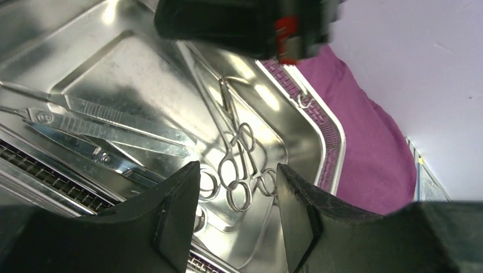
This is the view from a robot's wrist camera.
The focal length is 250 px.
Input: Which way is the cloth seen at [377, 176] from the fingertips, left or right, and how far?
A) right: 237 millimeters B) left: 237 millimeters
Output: A
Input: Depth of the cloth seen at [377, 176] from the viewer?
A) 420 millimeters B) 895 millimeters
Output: A
